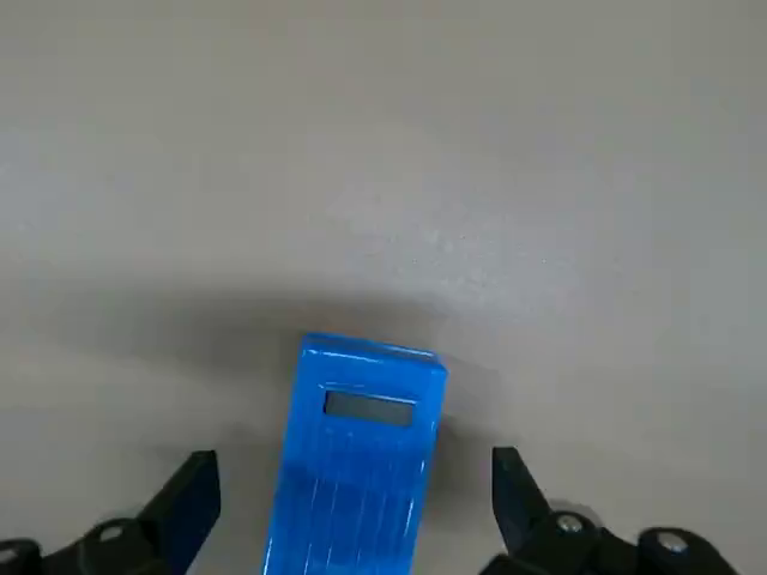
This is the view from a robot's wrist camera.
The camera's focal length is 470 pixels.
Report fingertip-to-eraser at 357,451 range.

0.4 cm.

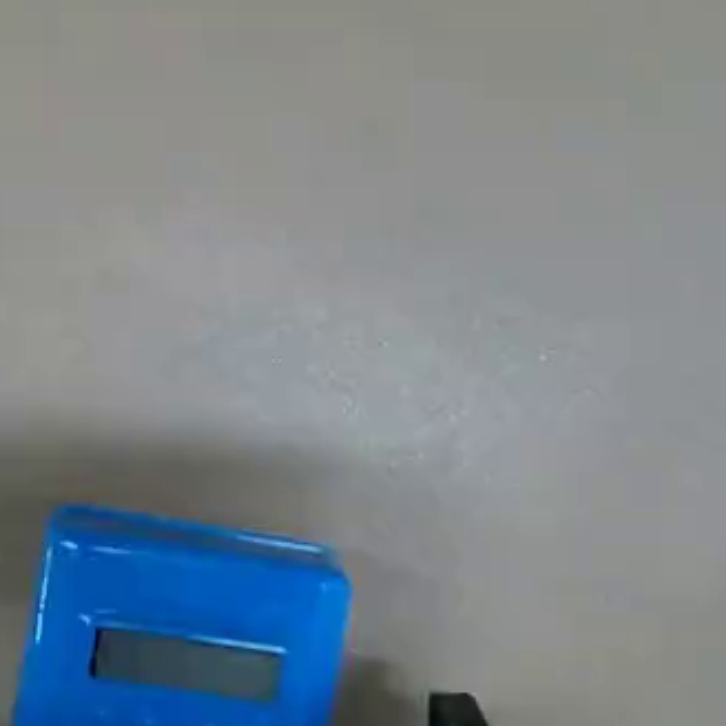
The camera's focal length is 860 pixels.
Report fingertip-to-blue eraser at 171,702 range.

1.9 cm.

